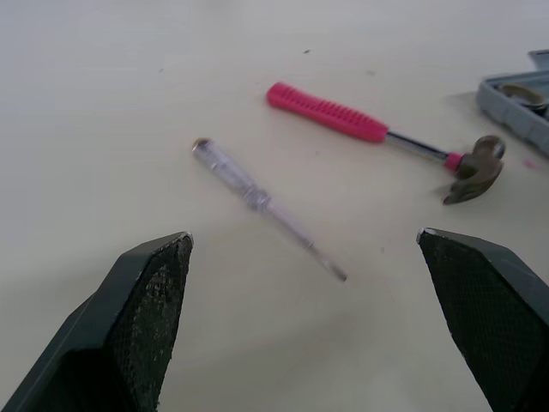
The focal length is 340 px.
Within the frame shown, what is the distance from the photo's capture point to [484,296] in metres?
0.072

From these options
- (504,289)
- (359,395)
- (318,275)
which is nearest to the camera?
(504,289)

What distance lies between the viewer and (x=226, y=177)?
0.617ft

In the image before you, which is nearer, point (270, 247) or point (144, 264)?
point (144, 264)

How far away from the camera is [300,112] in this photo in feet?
0.785

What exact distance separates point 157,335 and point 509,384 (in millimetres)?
71

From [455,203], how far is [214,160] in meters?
0.140

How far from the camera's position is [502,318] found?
0.066 m

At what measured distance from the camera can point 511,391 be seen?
0.064 meters

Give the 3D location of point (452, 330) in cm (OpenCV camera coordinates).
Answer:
(4.5, 3.2, 8.6)

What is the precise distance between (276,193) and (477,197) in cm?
12.0

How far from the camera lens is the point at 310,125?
232 mm

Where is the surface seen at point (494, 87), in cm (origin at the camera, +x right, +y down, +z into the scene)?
(18.0, -9.7, 27.5)

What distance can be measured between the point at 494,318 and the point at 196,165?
15.9cm

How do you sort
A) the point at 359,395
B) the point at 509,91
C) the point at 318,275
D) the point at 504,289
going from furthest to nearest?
the point at 509,91
the point at 318,275
the point at 359,395
the point at 504,289

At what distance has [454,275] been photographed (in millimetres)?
85

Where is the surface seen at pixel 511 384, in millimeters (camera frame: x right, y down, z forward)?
(45, 34, 64)

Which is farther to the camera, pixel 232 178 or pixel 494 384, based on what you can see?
pixel 232 178

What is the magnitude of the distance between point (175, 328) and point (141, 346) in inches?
0.83

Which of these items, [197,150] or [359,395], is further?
[197,150]

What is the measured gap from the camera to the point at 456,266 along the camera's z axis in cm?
8.4

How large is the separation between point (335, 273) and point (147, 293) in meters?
0.095

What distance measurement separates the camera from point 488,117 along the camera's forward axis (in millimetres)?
259
